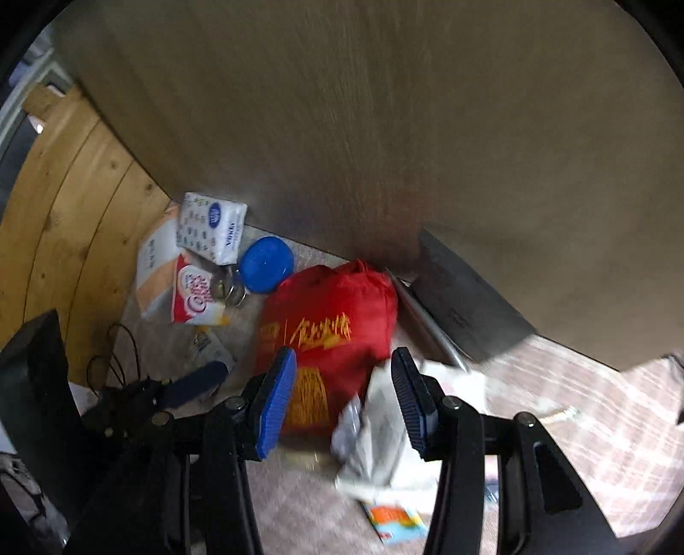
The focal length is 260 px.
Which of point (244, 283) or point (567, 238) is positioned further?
point (244, 283)

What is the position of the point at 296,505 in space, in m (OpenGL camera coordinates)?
(-0.037, -0.172, -0.149)

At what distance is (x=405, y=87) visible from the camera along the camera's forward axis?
0.074m

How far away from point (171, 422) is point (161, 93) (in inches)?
8.79

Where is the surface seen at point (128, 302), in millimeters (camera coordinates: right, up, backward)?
(-310, -25, -286)

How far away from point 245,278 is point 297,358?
10.4 cm

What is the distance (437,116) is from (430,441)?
0.111m

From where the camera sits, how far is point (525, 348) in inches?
5.39

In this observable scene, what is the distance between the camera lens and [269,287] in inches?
7.65

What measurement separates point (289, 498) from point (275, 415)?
0.142 m

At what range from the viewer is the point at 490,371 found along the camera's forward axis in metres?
0.141

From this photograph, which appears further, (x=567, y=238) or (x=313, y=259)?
(x=313, y=259)

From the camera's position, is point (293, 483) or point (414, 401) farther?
point (293, 483)

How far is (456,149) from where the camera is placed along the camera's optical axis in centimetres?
8.6

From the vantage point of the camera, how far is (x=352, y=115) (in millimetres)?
97

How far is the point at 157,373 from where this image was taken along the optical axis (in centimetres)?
22.9

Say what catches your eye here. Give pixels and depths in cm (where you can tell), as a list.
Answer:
- wooden panel (64, 214)
- white crumpled packet (381, 436): 10.9 cm
- small colourful box (398, 521)

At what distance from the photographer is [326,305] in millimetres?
136
